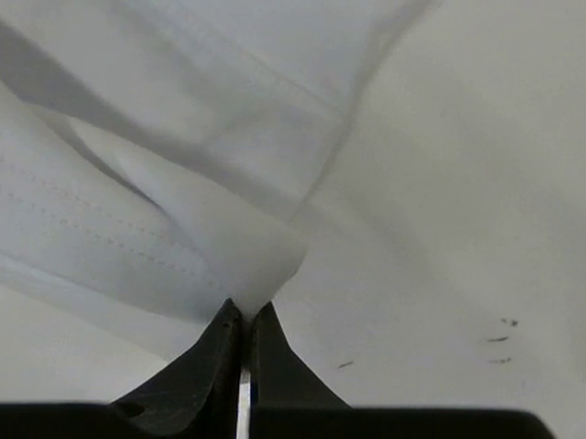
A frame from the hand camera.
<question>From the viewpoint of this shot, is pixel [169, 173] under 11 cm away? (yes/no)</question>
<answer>no</answer>
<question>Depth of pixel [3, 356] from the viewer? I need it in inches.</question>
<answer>8.9</answer>
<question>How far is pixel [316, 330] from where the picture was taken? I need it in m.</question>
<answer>0.252</answer>
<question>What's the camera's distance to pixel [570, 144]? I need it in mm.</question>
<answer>246</answer>
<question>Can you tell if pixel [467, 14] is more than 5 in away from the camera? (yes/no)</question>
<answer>yes</answer>
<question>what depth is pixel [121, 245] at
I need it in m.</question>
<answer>0.175</answer>
